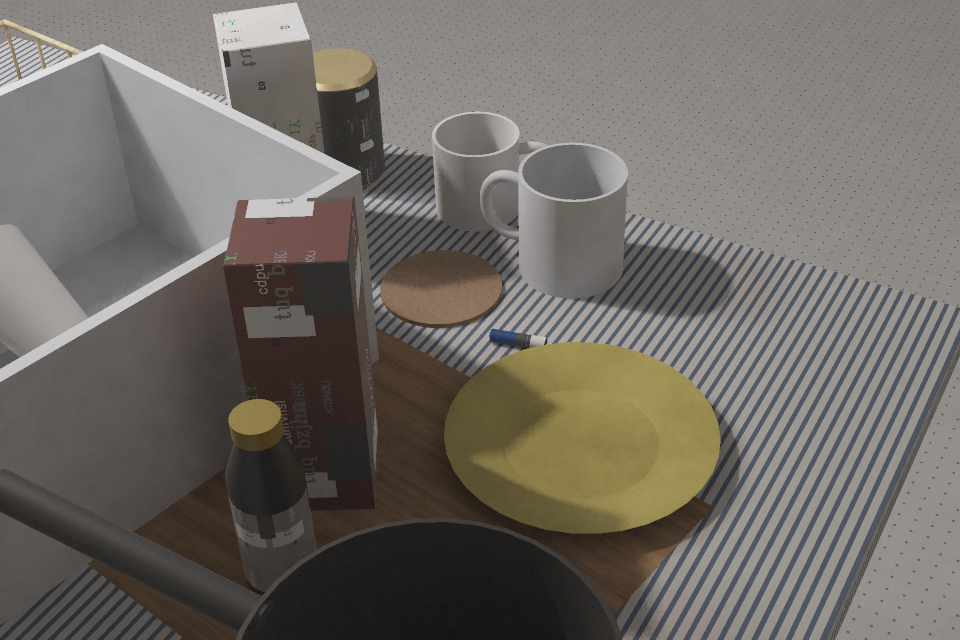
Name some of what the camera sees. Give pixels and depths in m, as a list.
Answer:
- mug (474,170): 1.110 m
- coaster (441,289): 1.080 m

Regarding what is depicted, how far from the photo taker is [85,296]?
1086 millimetres

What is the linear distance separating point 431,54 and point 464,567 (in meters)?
2.690

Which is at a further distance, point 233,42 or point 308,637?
point 233,42

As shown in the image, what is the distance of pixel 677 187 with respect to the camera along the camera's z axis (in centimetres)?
282.2

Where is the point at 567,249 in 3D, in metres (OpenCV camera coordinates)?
(0.069, -0.055, 1.042)

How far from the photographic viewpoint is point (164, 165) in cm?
107.9

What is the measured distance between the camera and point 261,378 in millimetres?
821

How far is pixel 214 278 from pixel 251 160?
0.165m

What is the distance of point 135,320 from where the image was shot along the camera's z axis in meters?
0.810

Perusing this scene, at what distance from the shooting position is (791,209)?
2.748 meters

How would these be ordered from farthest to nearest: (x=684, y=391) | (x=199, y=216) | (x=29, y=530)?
1. (x=199, y=216)
2. (x=684, y=391)
3. (x=29, y=530)

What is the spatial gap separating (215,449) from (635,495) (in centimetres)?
29.0

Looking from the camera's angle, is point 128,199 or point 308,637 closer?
point 308,637

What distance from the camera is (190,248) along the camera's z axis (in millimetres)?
1120

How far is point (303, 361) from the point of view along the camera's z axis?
0.813 meters

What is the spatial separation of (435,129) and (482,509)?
0.381 metres

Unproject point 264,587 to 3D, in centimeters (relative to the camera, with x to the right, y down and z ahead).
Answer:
(-13.4, 16.6, 82.2)
